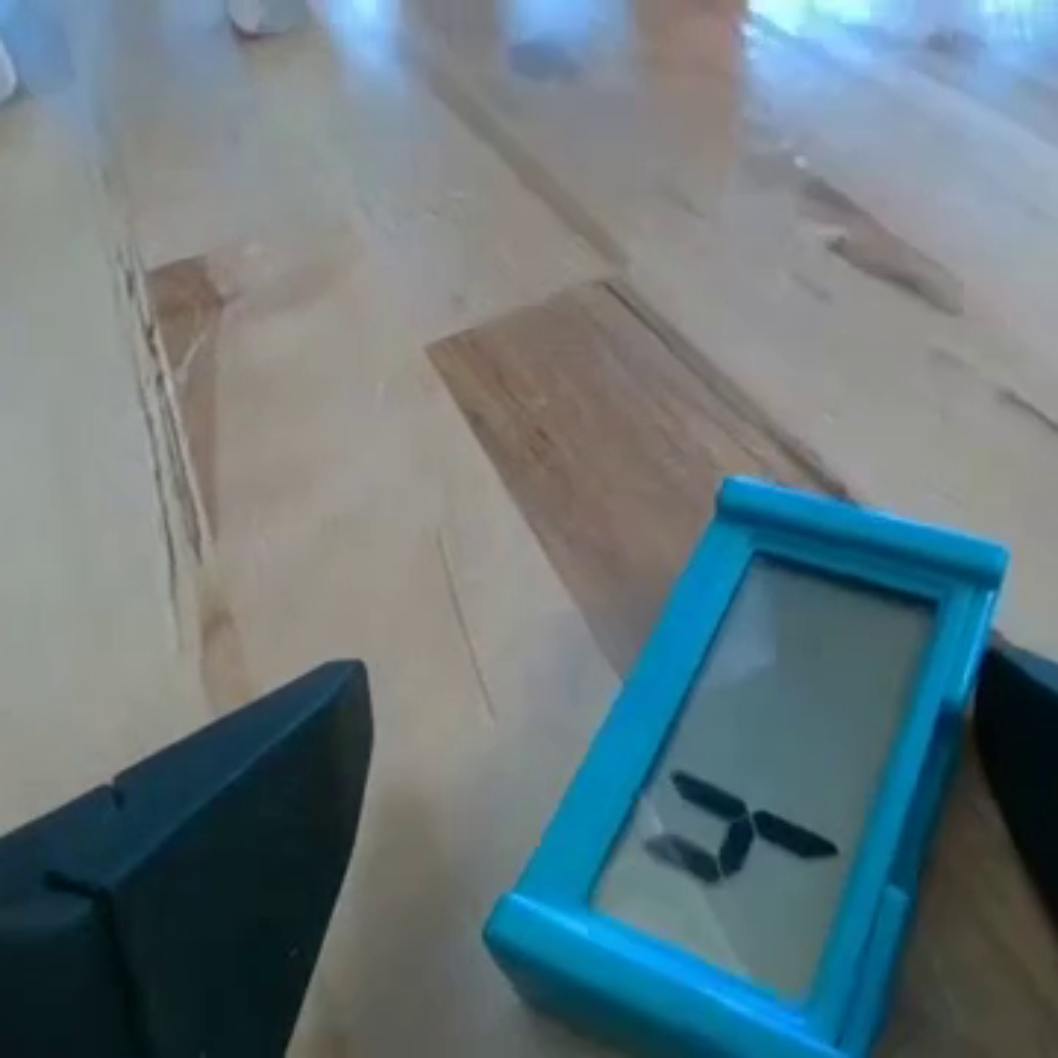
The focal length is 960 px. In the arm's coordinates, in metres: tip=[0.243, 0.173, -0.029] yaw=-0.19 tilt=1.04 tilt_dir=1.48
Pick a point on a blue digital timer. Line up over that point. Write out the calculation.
Blue digital timer: at (780, 771)
Where the gripper would land: (699, 692)
Offset right in the picture: about 0.008 m
Offset up in the picture: about -0.015 m
Picture right, in the arm's axes = (cos(yaw), sin(yaw)) = (cos(-0.19), sin(-0.19)) = (0.982, -0.189)
Picture up, in the arm's axes = (-sin(yaw), cos(yaw)) = (0.189, 0.982)
Move = offset right * picture right + offset up * picture up = 0.008 * (0.982, -0.189) + (-0.015) * (0.189, 0.982) = (0.005, -0.016) m
New position = tip + move = (0.243, 0.173) + (0.005, -0.016) = (0.248, 0.157) m
Length of the move = sqrt(0.005^2 + (-0.016)^2) = 0.017 m
Already lined up (within 0.02 m)? 0.017 < 0.02, so yes
